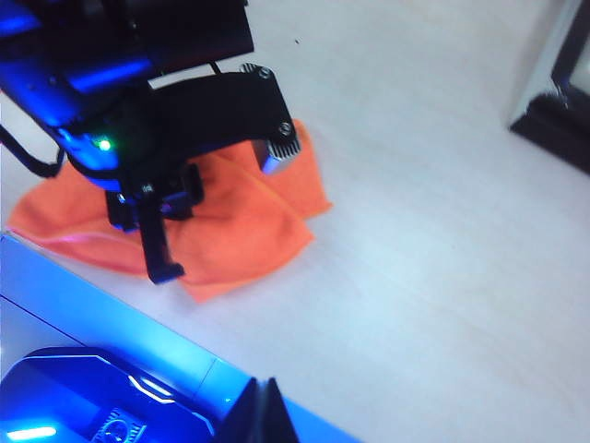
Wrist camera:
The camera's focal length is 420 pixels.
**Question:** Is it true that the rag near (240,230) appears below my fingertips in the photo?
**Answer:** nope

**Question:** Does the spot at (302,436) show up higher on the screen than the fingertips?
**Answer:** nope

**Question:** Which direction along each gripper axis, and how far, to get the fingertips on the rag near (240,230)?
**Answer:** left: 1.7in, down: 3.9in, forward: 8.6in

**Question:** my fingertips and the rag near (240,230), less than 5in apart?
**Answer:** nope

